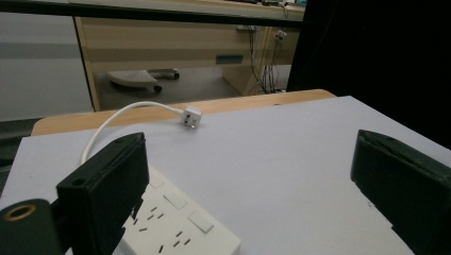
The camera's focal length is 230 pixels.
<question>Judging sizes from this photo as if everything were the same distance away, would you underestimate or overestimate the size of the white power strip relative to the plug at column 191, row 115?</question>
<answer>overestimate</answer>
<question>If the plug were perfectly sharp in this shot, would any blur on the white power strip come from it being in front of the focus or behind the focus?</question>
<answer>in front of the focus</answer>
